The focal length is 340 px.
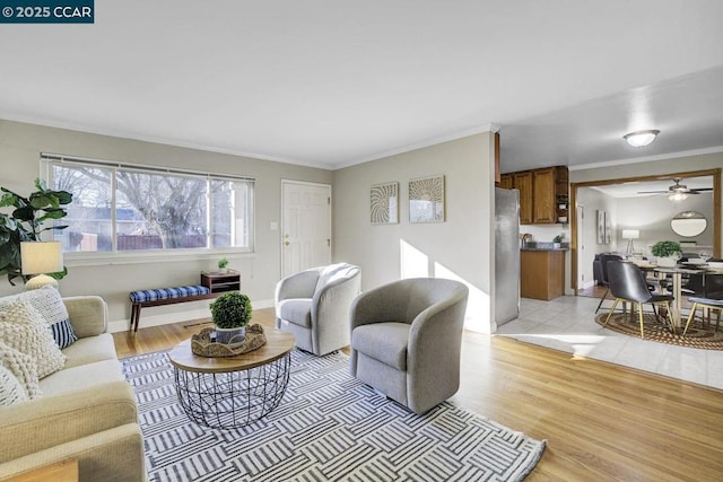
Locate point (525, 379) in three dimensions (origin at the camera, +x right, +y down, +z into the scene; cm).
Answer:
(130, 110, 267)

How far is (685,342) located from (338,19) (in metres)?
4.47

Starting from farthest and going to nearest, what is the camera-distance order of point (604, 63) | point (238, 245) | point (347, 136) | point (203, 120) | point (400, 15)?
1. point (238, 245)
2. point (347, 136)
3. point (203, 120)
4. point (604, 63)
5. point (400, 15)

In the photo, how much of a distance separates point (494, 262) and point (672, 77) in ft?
7.24

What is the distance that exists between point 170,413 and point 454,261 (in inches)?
130

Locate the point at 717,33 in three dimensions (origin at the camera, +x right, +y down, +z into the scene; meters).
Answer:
(2.17, -1.27, 2.05)

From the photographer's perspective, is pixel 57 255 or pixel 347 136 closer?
pixel 57 255

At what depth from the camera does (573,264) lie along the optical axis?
6102 millimetres

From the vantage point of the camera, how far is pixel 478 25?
78.4 inches

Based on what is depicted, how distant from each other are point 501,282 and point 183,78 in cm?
392

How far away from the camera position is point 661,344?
3.45m

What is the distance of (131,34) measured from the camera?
2066 mm

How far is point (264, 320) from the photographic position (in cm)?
446

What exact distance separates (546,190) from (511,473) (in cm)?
544

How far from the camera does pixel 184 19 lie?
1.93 m

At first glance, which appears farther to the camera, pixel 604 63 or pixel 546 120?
pixel 546 120

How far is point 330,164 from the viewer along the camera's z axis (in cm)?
593

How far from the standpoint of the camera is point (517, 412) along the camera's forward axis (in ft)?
7.20

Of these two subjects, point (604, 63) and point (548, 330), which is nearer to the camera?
point (604, 63)

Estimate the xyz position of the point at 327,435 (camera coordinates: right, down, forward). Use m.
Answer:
(-0.20, 1.12, 1.95)

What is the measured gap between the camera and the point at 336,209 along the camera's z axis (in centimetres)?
607

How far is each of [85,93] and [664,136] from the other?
6246 millimetres

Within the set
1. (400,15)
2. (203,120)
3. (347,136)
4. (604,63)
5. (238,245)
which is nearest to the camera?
(400,15)
